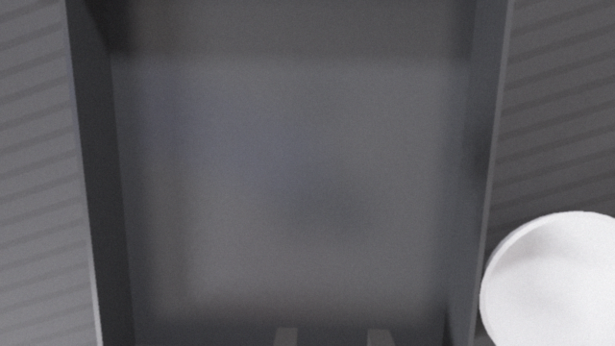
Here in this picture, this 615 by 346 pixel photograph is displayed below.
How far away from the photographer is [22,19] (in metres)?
0.193

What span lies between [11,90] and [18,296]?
0.128 meters

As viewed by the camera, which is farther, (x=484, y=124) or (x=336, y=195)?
(x=336, y=195)

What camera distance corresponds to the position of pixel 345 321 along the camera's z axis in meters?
0.222

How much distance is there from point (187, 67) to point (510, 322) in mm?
239

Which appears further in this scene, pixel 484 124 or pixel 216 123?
pixel 216 123

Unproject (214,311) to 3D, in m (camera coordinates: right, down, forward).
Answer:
(-0.058, 0.087, 0.222)

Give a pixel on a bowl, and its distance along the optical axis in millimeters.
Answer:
[553,283], 213 millimeters

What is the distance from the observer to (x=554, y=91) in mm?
195

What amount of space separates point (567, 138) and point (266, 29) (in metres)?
0.178

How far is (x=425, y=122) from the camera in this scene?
197 mm

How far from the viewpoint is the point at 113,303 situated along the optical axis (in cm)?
20.1

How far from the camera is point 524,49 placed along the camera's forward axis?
0.628 ft

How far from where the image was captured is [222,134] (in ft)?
0.657

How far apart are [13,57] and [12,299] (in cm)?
15.0

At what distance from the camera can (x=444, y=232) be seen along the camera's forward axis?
209mm

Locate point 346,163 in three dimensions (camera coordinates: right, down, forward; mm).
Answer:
(22, -5, 202)
